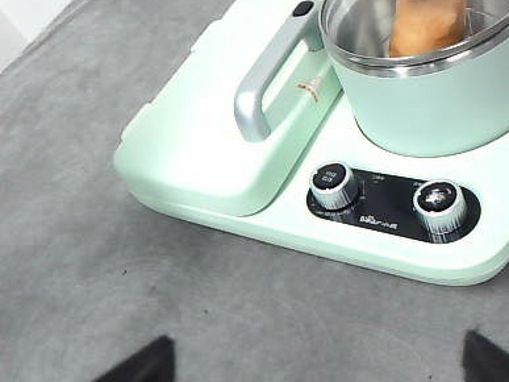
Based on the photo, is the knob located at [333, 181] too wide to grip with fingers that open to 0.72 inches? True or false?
True.

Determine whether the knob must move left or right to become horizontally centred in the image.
Left.

